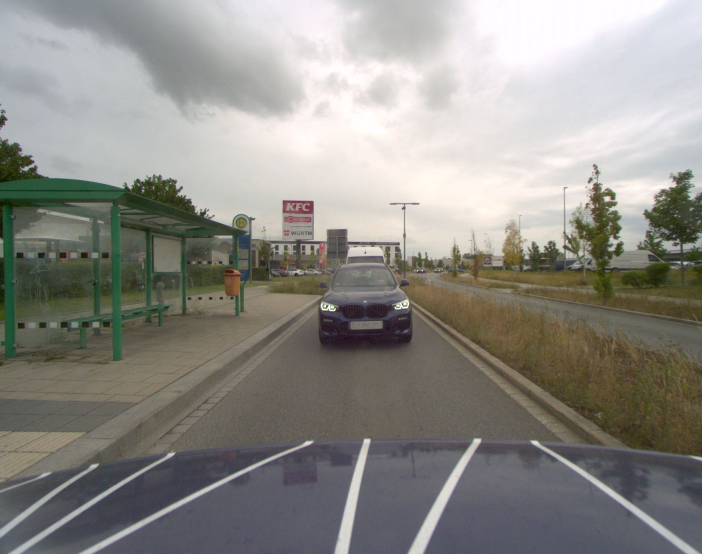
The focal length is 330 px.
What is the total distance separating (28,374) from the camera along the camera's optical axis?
4.69m

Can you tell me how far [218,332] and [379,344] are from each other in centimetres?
372

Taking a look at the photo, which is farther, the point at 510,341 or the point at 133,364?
the point at 510,341

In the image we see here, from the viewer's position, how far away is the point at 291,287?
17.9 meters

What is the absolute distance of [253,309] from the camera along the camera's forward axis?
38.6 feet

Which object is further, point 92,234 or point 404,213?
point 404,213

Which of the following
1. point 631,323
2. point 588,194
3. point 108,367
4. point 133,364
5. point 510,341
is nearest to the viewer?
point 108,367

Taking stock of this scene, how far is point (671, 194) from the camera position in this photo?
17.0m

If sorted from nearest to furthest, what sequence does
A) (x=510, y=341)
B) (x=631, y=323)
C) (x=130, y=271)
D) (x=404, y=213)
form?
(x=510, y=341) < (x=631, y=323) < (x=130, y=271) < (x=404, y=213)

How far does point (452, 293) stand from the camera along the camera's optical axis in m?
14.0

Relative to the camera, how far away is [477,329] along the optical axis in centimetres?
734

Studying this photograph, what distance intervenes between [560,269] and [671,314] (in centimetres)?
3951

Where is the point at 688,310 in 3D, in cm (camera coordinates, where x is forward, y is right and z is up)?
(917, 1004, -99)

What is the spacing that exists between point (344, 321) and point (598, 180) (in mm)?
14346

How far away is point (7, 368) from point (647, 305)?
1772cm

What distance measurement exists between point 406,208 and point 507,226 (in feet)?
60.2

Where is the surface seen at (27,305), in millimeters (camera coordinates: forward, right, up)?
(11552, -10794, -938)

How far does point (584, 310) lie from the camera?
12.5 metres

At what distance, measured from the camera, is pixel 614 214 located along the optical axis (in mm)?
13382

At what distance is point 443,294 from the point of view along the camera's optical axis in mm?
14485

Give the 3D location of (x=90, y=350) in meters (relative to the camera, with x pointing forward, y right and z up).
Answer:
(6.05, -4.60, -1.30)

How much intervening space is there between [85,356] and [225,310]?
19.1ft

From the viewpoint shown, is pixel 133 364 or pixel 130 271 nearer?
pixel 133 364
